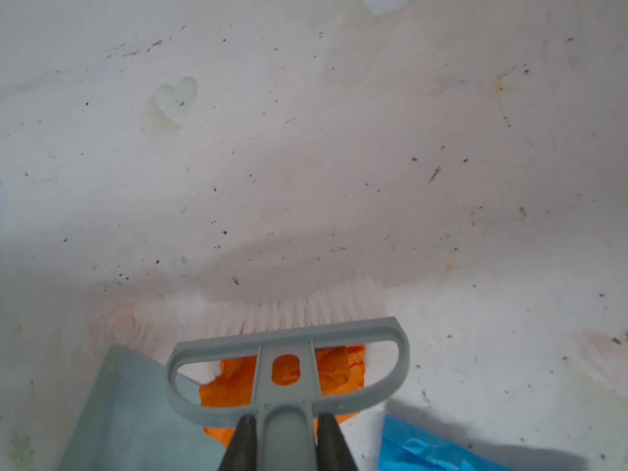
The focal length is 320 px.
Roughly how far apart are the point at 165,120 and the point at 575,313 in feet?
0.891

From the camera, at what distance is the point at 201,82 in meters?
0.225

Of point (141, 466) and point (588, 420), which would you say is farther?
point (141, 466)

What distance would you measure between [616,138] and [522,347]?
0.376ft

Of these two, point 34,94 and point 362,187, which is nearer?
point 362,187

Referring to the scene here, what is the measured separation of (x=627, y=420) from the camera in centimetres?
16.4

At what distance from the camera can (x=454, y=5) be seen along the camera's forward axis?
0.685ft

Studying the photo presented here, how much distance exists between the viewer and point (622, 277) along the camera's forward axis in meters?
0.174

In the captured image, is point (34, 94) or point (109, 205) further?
point (34, 94)

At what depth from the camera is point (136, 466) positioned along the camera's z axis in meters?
0.187

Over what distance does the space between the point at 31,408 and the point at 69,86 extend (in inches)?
8.96

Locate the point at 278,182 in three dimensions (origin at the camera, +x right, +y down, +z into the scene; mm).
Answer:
(-24, -31, 205)

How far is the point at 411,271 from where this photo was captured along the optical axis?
18.6 centimetres

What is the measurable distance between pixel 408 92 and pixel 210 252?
0.510 ft

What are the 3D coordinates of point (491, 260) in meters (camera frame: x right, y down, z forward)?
(0.095, 0.014, 0.182)

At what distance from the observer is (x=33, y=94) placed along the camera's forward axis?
244mm

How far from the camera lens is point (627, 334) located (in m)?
0.169
